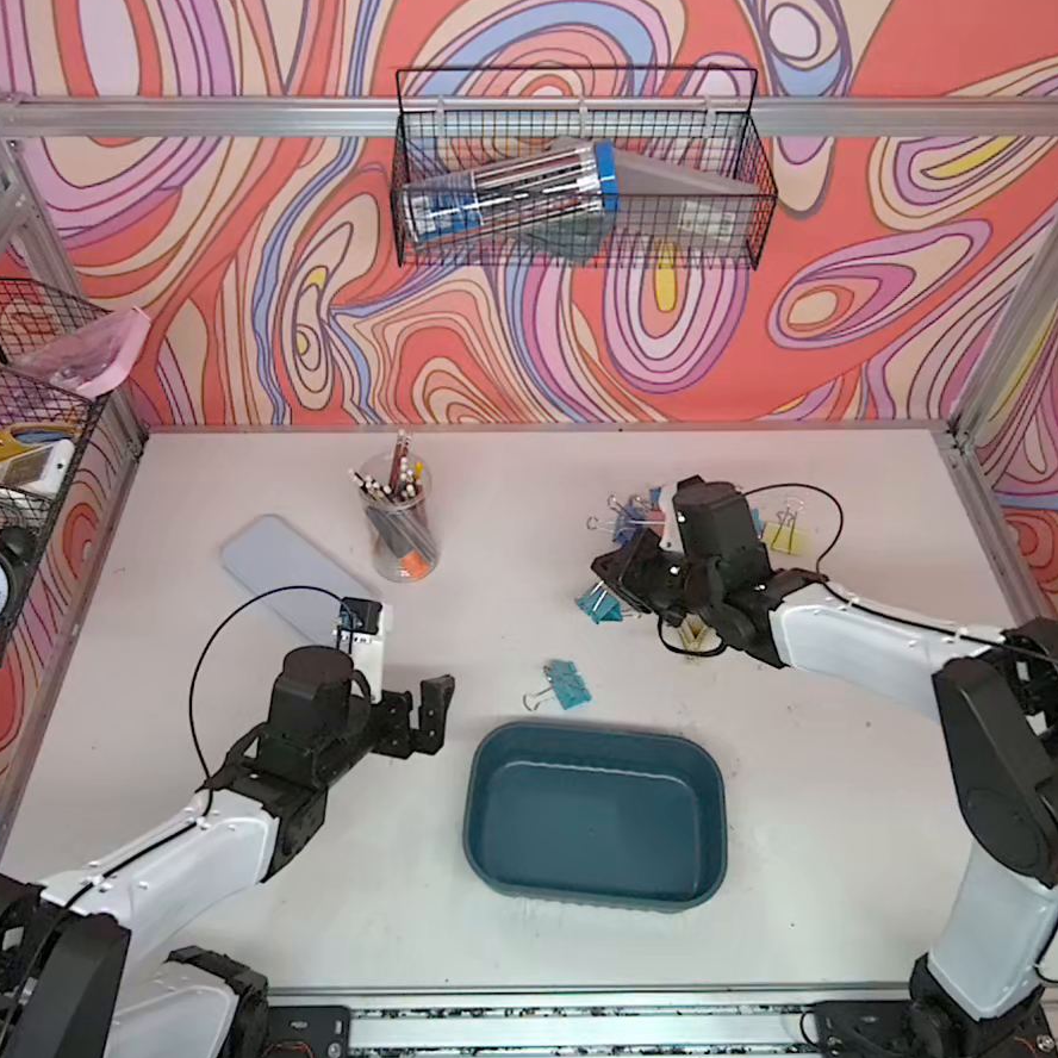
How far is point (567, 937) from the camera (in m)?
0.813
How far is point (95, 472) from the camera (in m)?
1.176
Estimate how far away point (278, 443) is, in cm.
125.2
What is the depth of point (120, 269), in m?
1.071
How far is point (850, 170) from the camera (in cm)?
98.9
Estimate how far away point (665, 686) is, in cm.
98.0
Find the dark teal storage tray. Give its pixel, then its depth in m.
(558, 816), 0.890 m
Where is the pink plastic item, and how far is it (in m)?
(94, 360), 0.786 m
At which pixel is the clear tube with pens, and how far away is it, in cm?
(583, 181), 79.4 cm
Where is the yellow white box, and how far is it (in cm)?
(38, 458), 76.0 cm
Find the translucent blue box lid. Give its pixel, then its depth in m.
(278, 565), 1.063 m
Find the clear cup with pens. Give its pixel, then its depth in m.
(399, 517), 0.982 m
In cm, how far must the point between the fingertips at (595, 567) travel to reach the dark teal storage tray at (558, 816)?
26.1
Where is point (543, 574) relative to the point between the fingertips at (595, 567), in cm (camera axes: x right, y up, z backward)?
-5.1, -1.7, -12.2
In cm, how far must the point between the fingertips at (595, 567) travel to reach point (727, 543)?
22.6
